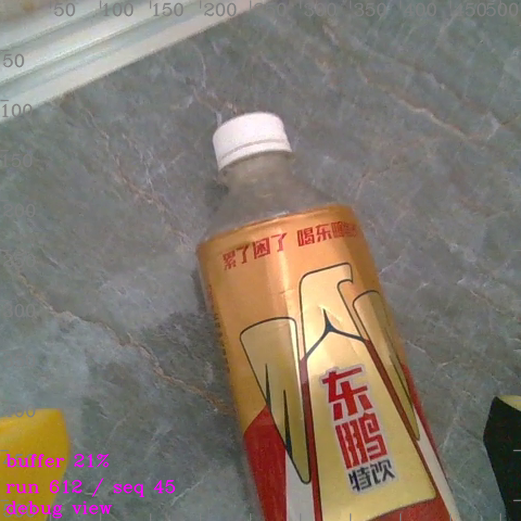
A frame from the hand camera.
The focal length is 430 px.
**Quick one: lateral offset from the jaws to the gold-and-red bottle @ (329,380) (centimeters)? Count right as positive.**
+1.7

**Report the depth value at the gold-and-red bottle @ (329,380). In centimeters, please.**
13.3

